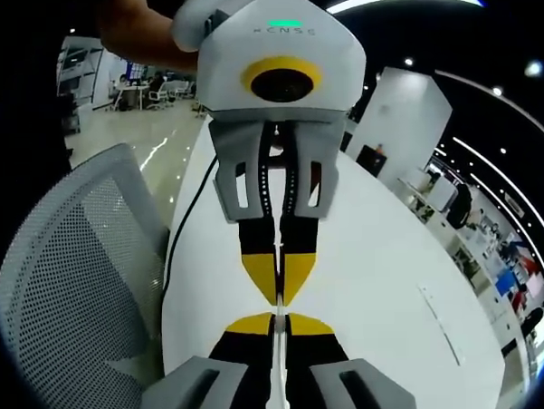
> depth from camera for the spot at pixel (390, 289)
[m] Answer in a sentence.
The distance between the lens and the spot at pixel (390, 289) is 0.319 metres.
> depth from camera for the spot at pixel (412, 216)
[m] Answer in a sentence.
The distance between the lens and the spot at pixel (412, 216) is 0.762 metres.
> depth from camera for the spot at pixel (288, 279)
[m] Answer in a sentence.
The distance between the lens and the spot at pixel (288, 279) is 0.137 metres.
